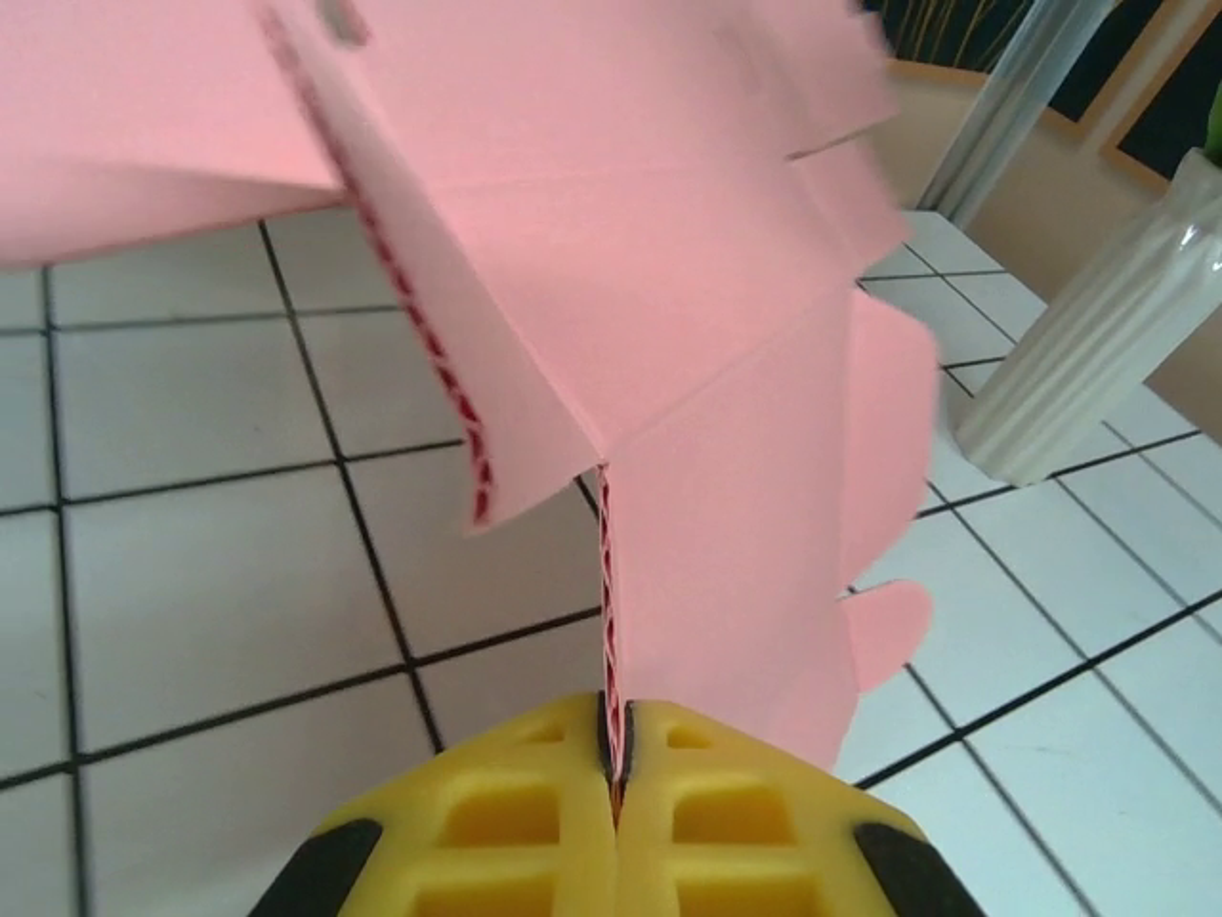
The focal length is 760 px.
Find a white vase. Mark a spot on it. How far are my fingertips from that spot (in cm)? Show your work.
Where the fingertips would meet: pixel (618, 738), depth ≈ 9.4 cm
White vase: pixel (1091, 342), depth ≈ 37.7 cm
Ahead = object depth - fingertip depth = 37.7 - 9.4 = 28.3 cm
Right of the fingertips ≈ 24.2 cm
Down from the fingertips ≈ -9.5 cm
Distance = sqrt(ahead^2 + right^2 + down^2) = sqrt(28.3^2 + 24.2^2 + (-9.5)^2) = 38.4 cm
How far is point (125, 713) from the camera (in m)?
0.231
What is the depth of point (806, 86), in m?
0.218
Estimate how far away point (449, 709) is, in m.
0.260
